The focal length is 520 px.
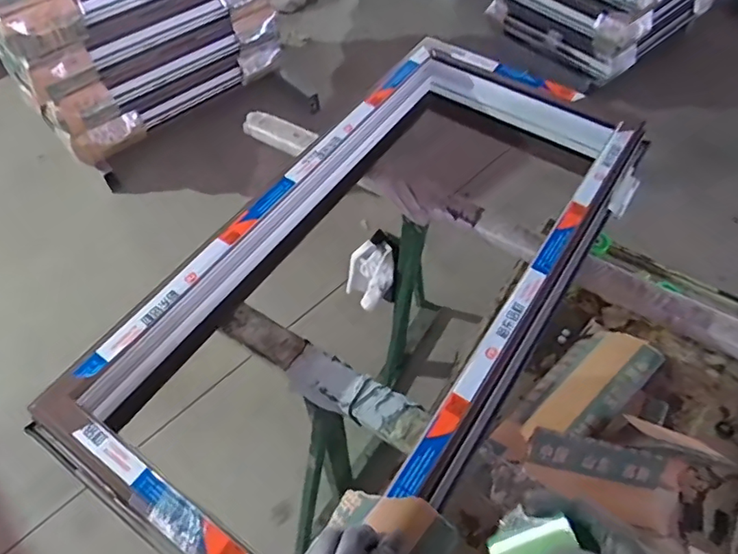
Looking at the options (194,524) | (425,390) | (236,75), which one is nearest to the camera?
(194,524)

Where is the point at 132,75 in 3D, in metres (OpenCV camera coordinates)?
(-0.921, -0.786, 2.037)

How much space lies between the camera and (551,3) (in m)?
2.16

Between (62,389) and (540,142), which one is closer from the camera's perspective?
(62,389)

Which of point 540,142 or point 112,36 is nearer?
point 540,142

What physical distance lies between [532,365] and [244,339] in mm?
571

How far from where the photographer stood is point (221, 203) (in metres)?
2.21

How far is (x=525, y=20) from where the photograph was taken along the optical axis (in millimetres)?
2370

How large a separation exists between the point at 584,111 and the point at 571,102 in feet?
0.09

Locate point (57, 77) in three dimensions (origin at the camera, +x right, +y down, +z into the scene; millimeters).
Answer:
(-1086, -696, 1821)

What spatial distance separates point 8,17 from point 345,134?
4.604 feet

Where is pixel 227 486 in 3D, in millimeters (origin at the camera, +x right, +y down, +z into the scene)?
(-410, 604, 1510)

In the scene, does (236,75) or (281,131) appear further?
(236,75)

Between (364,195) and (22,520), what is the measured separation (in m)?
1.56

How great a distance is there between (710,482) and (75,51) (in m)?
2.20

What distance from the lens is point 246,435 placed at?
1.56 metres

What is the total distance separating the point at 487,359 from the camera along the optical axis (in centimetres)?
65.9

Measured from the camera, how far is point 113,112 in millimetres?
2027

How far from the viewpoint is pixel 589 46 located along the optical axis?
2.17 meters

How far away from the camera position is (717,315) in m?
0.82

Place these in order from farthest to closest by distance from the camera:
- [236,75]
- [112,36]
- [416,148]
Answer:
[236,75] > [112,36] > [416,148]

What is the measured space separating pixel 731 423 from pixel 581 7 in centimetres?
177.0

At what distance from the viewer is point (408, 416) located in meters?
0.76
